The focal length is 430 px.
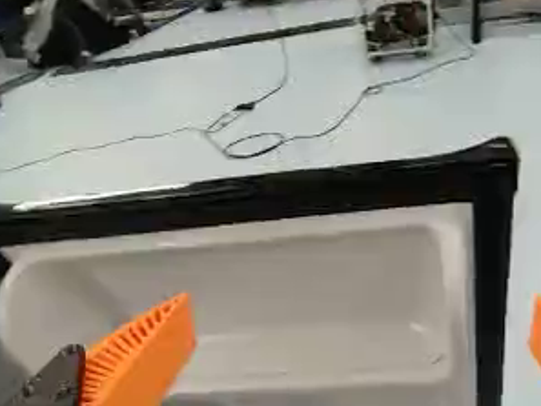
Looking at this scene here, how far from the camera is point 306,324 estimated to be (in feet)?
1.368

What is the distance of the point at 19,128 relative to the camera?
366.5 centimetres

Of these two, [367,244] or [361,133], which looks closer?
[367,244]

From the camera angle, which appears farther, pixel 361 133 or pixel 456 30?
pixel 456 30

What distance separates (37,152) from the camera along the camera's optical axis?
3137mm

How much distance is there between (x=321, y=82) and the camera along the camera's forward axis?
299.4cm

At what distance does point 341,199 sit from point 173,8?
7.092 meters

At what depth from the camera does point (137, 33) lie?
5.844 meters

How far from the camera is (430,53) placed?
2.982 meters

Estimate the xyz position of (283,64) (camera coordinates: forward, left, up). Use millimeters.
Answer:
(3525, -114, 1097)

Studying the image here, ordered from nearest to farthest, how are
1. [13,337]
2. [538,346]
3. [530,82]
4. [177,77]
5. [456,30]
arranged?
[538,346]
[13,337]
[530,82]
[456,30]
[177,77]

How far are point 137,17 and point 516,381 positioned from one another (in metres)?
6.070

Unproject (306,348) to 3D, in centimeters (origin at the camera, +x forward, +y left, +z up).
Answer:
(40.6, -3.5, -13.6)

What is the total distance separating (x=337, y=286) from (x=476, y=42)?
3192mm

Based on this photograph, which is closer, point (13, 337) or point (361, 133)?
point (13, 337)

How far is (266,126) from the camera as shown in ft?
8.525

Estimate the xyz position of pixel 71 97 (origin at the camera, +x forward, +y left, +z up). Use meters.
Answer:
(4.042, 1.595, 0.873)

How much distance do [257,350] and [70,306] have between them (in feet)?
0.558

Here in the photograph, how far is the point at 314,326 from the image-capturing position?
416 mm

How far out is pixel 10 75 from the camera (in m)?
5.089

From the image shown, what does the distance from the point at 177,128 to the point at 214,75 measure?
38.65 inches

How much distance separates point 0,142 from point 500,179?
3.757 m

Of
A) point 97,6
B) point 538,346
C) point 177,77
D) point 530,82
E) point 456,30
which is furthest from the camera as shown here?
point 97,6
